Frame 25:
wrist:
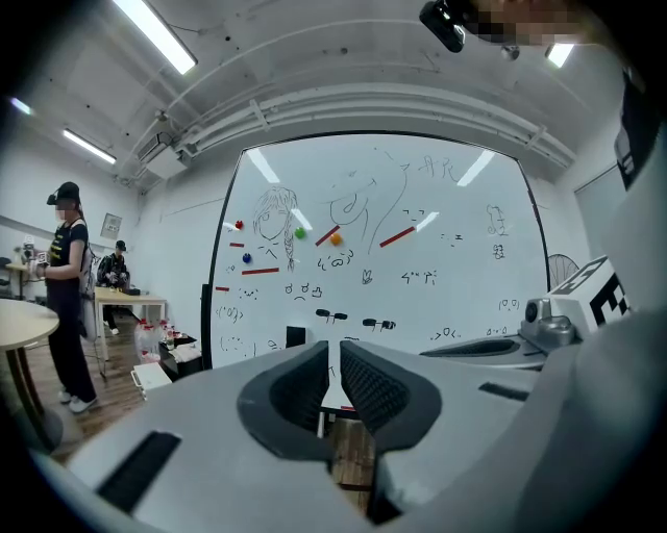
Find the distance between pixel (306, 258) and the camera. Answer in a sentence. It's about 419 mm away.
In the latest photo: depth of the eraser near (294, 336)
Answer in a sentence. I'd say 379 mm.
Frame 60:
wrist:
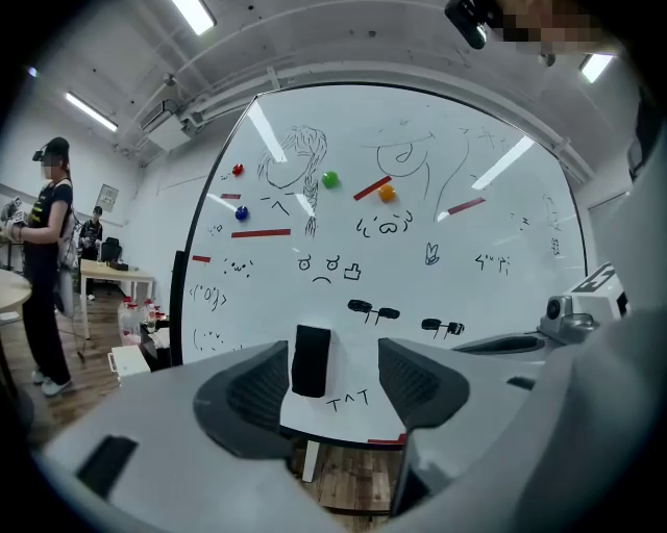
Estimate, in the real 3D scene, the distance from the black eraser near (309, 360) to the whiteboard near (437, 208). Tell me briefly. Roughly 327 mm in a straight line.
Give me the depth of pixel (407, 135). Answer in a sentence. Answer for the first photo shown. The depth is 436 mm.
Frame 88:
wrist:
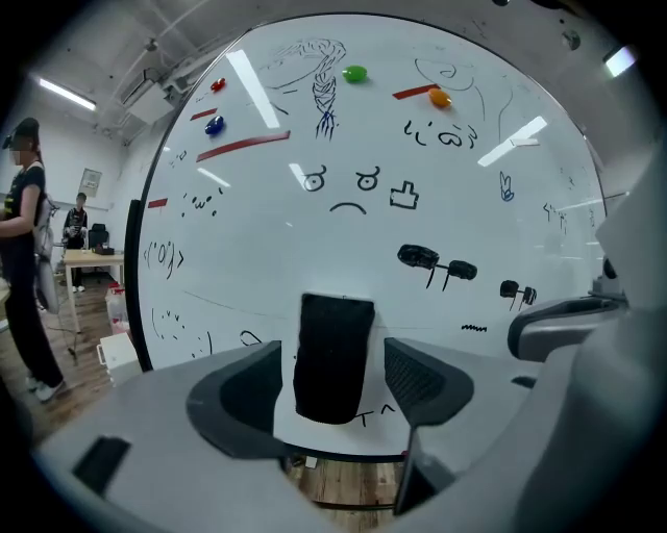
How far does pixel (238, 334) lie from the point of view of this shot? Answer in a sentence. I'd say 140 mm.
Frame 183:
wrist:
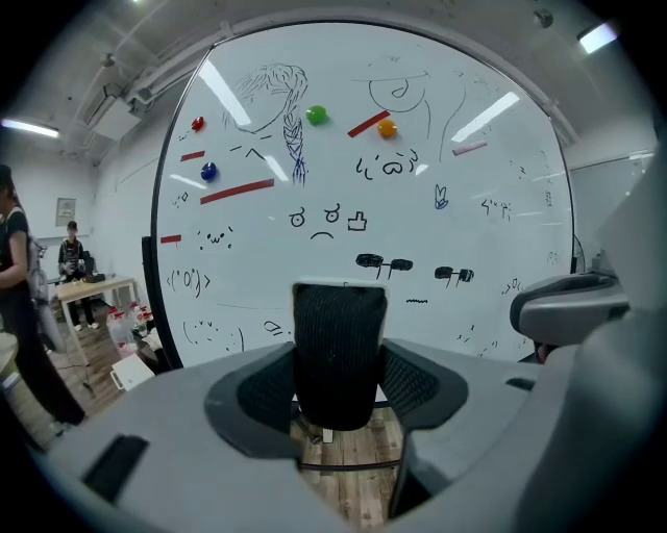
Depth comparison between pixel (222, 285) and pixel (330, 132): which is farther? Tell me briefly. Farther: pixel (222, 285)
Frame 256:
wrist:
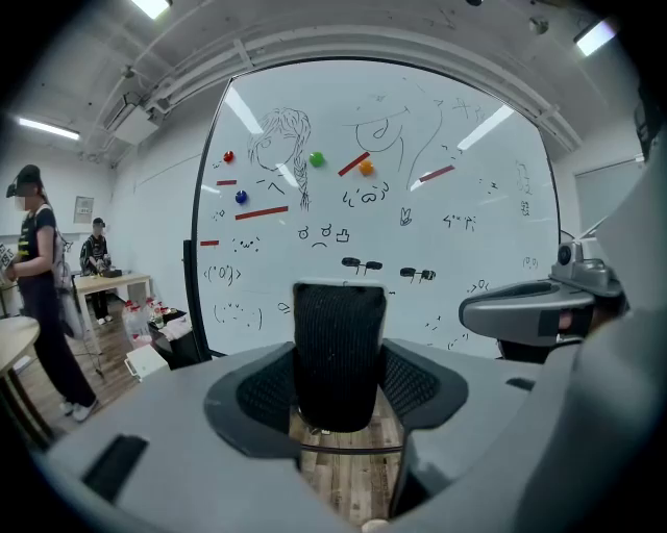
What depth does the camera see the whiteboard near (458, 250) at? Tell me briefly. 293 mm, roughly.
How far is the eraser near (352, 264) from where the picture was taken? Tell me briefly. Around 311 mm.
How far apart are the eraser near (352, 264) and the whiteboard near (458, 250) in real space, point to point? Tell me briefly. roughly 240 mm
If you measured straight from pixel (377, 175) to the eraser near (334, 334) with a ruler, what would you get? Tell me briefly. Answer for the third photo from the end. roughly 134 mm
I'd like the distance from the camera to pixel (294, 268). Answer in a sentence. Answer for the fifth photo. The camera is 319 mm from pixel (294, 268).
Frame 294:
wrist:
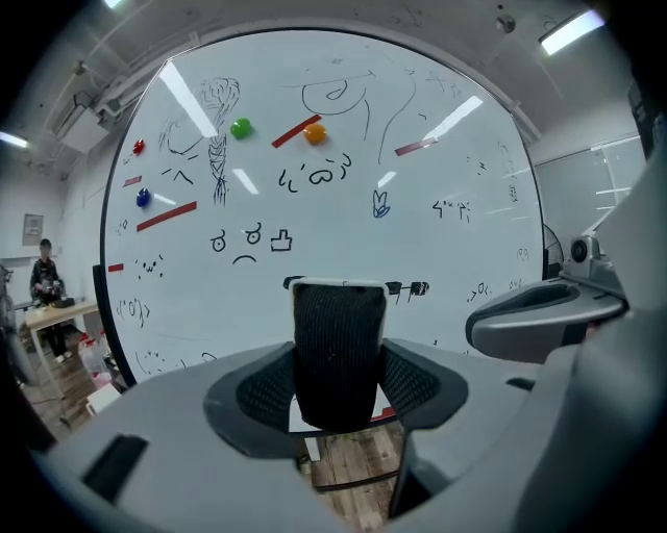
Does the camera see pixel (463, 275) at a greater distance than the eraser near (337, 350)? Yes.
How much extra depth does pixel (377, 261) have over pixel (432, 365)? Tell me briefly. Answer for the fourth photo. by 147 mm
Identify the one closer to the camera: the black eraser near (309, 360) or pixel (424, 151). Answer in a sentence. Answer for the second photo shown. It's the black eraser near (309, 360).
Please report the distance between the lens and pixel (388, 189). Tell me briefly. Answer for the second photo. Roughly 245 mm from the viewpoint.
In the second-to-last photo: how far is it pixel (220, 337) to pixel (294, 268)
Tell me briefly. 299 mm
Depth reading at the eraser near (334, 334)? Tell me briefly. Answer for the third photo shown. Around 109 mm.
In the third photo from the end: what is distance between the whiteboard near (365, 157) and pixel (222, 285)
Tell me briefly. Estimated: 282 mm.
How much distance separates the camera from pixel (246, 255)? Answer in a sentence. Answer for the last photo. That's 173 mm.
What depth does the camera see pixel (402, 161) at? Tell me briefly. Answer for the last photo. Maybe 195 mm.
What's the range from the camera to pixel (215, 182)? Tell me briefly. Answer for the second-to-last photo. About 309 mm from the camera.
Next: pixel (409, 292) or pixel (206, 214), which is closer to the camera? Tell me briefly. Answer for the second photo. pixel (409, 292)
